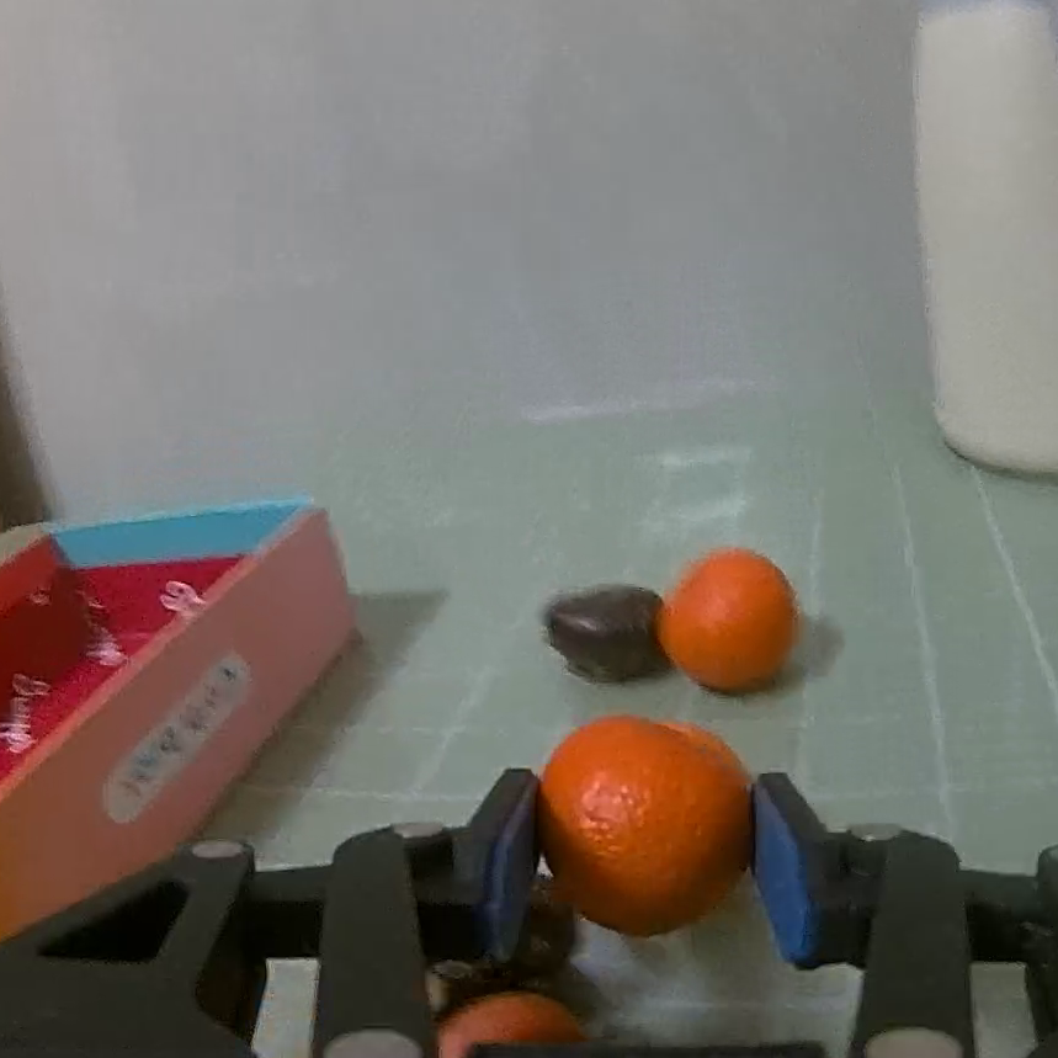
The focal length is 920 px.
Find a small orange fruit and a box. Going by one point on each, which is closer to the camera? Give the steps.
Small orange fruit: at (727, 625), depth ≈ 25.6 cm
Box: at (76, 636), depth ≈ 37.1 cm
Comparison: 25.6 < 37.1
Answer: small orange fruit
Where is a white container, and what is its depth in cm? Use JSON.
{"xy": [1048, 191], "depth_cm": 31.4}
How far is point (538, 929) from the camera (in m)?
0.16
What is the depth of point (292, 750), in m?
0.28
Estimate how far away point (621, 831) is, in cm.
12.2
